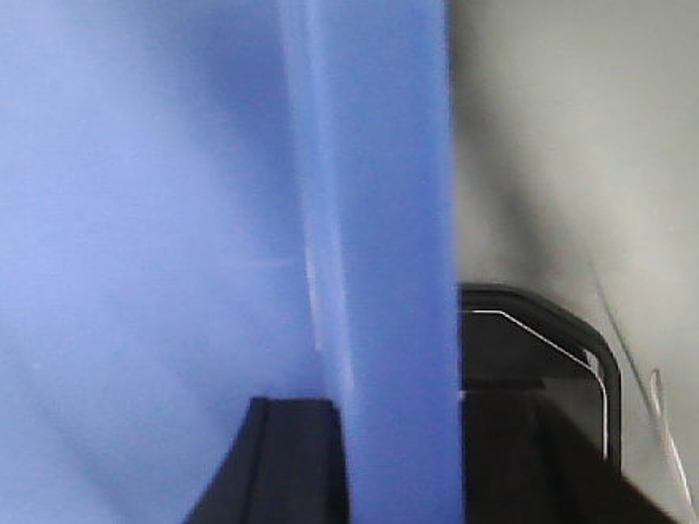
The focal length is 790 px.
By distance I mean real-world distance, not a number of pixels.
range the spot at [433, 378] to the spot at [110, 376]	13.9 centimetres.
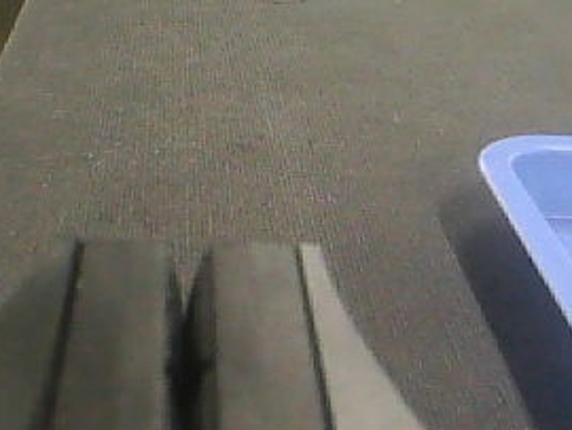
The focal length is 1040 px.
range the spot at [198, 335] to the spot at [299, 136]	42.7 centimetres.
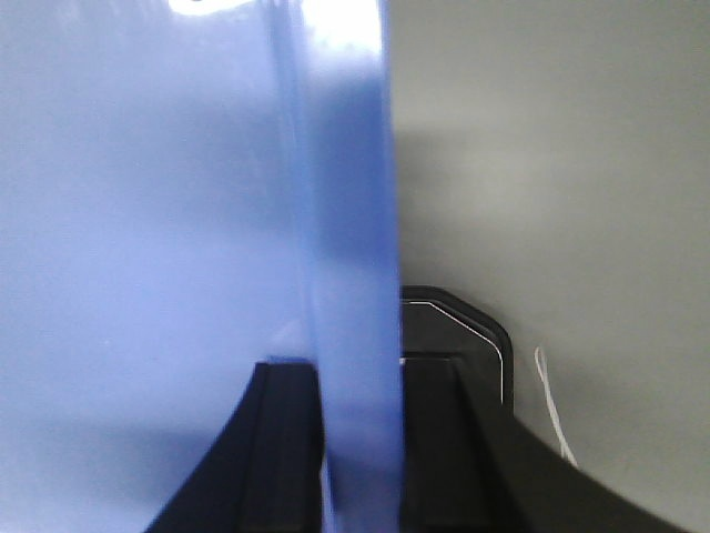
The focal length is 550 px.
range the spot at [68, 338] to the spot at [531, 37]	93.7 centimetres.
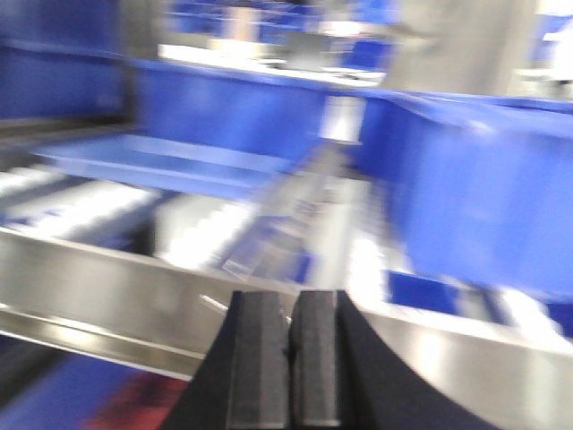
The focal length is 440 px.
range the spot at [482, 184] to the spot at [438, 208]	4.6 centimetres.
